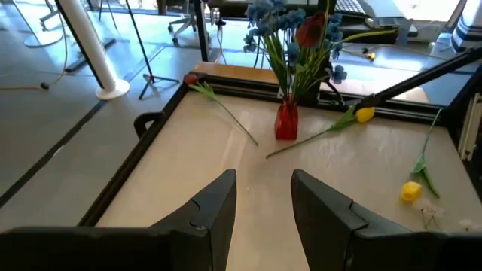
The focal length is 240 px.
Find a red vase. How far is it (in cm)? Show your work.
Location: (287, 117)
Edges: (276, 120), (297, 120)
Apparent span = 297 − 276 = 21 px
Physical span ≈ 5.0 cm
Distance from the camera = focal length × physical span / apparent span = 240 × 5.0 / 21 = 57.1 cm
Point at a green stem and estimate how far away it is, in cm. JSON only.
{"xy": [220, 104], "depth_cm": 71.0}
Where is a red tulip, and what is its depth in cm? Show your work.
Location: (309, 32)
Edges: (299, 27), (322, 31)
Apparent span = √((322 − 299)² + (31 − 27)²) = 23 px
Physical span ≈ 3.1 cm
Distance from the camera = focal length × physical span / apparent span = 240 × 3.1 / 23 = 32.3 cm
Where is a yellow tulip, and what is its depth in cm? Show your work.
Location: (412, 187)
Edges: (411, 181), (411, 201)
Apparent span = 201 − 181 = 20 px
Physical span ≈ 3.8 cm
Distance from the camera = focal length × physical span / apparent span = 240 × 3.8 / 20 = 45.6 cm
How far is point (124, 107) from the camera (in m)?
1.975
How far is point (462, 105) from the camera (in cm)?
58.1
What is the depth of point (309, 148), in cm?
58.8
